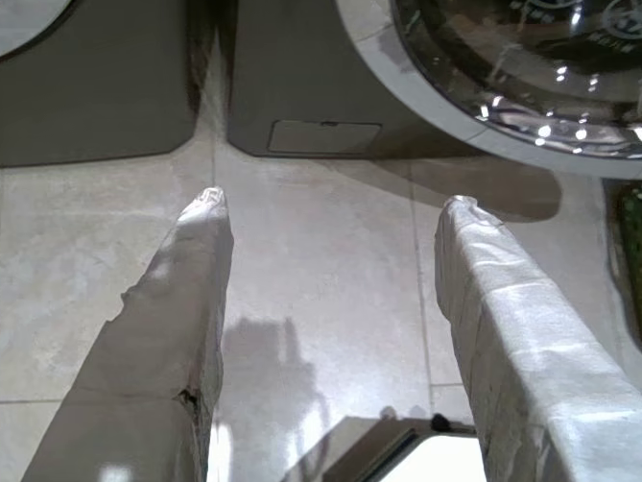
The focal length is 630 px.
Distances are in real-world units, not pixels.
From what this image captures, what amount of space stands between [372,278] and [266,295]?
0.582 feet

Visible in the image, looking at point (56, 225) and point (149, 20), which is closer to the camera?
point (149, 20)

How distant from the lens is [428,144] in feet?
3.417

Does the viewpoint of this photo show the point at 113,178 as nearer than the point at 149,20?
No

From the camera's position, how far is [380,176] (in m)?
1.086

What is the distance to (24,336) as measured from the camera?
3.052ft

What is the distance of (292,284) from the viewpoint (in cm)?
101.1

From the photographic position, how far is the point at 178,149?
1.038 meters

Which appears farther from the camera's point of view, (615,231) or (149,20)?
(615,231)

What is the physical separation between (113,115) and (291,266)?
360 mm

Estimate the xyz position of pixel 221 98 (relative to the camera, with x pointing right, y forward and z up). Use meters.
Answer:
(-0.175, 1.070, 0.244)

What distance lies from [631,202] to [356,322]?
20.37 inches

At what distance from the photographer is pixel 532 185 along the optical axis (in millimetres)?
1131

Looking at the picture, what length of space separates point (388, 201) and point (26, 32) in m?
0.627

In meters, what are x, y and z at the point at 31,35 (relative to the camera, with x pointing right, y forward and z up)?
(-0.307, 0.642, 0.217)

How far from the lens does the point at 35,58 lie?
69.5 centimetres

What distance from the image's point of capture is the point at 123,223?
3.272 ft

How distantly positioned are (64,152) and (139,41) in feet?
1.042

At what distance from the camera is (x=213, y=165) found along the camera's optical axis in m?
1.043

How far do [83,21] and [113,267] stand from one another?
1.420 feet

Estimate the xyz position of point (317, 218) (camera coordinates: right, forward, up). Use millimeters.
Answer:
(-11, 1048, 37)
